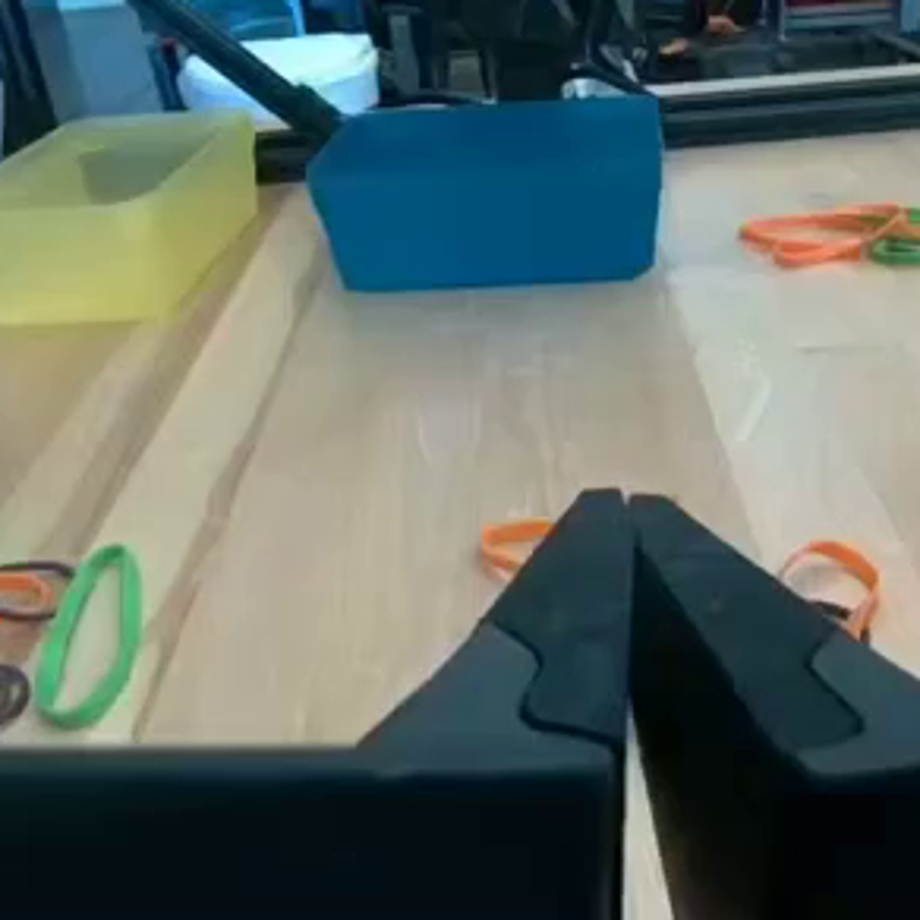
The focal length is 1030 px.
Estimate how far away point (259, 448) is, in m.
0.42
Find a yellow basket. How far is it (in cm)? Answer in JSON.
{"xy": [96, 225], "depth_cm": 51.3}
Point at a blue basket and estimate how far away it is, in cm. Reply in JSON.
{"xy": [486, 193], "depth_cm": 51.1}
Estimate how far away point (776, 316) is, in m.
0.48
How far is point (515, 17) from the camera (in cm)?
47.8
